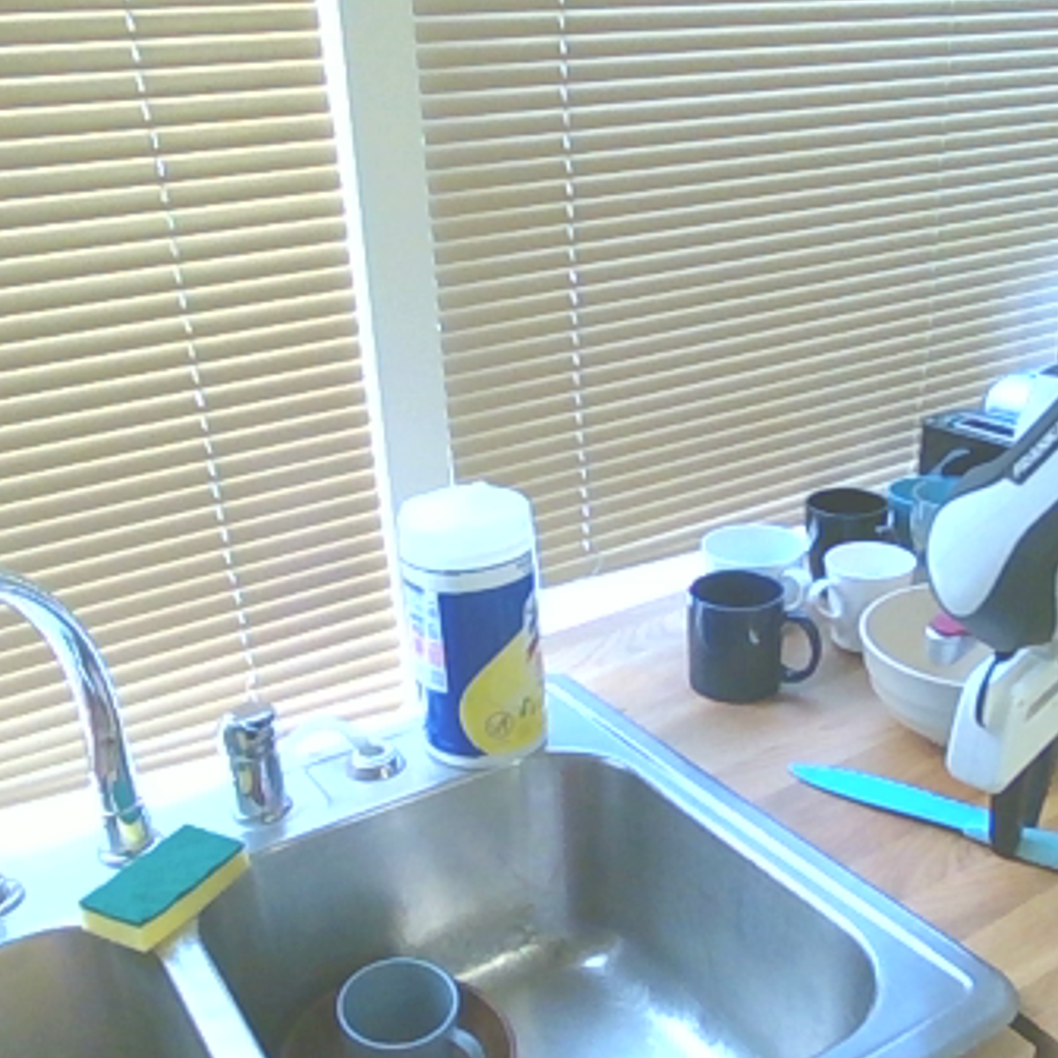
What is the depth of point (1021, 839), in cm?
86.9
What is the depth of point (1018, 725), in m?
0.771
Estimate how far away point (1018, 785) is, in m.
0.846
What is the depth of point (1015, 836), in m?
0.871
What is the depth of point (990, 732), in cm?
76.4
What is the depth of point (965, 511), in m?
0.667
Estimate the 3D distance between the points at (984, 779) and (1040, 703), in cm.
6.8
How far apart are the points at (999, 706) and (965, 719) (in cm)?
2.4
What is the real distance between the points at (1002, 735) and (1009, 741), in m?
0.009
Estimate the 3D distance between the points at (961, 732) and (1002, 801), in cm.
11.9
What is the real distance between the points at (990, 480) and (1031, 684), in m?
0.178
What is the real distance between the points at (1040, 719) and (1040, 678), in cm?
3.8
